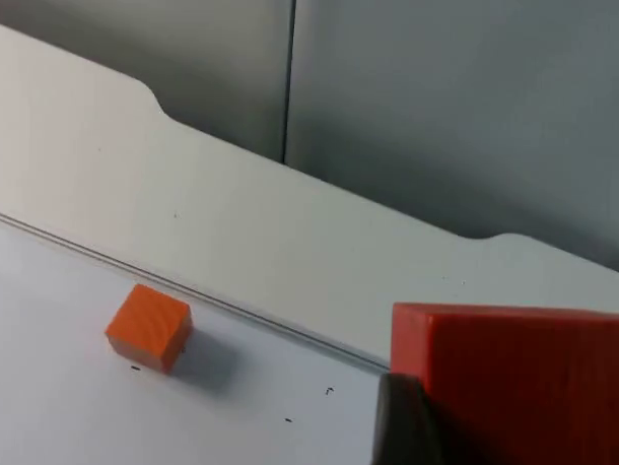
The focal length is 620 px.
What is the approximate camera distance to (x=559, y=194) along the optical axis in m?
0.606

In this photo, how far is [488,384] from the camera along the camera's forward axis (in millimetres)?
106

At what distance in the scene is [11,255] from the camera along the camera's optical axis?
57.2 cm

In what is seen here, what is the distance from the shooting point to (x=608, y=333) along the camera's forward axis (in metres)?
0.108

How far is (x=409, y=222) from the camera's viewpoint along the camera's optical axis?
2.080ft

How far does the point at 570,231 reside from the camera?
64.7 centimetres

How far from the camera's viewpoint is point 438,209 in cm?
70.4

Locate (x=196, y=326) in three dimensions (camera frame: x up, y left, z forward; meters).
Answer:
(-0.085, 0.102, 0.556)

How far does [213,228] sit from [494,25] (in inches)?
12.15

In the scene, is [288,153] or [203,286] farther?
[288,153]

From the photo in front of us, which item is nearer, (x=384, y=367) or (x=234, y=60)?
(x=384, y=367)

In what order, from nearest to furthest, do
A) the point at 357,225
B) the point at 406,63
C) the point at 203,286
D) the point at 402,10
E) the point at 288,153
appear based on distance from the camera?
the point at 402,10, the point at 406,63, the point at 203,286, the point at 357,225, the point at 288,153

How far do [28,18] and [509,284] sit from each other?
2.027ft

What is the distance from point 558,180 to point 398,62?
191 mm

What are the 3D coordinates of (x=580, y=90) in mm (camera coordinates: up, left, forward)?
(110, -212, 491)

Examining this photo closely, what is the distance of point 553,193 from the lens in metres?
0.608

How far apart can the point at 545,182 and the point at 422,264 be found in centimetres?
14.0

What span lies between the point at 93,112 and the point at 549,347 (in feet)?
2.066

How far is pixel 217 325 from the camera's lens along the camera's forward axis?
55.8cm

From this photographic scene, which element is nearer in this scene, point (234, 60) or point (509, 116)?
point (509, 116)

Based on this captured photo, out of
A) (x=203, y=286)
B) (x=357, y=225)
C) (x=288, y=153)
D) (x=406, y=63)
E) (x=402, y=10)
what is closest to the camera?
(x=402, y=10)

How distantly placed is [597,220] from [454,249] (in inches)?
5.55

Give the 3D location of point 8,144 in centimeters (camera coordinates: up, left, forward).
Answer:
(8.8, 30.1, 62.9)
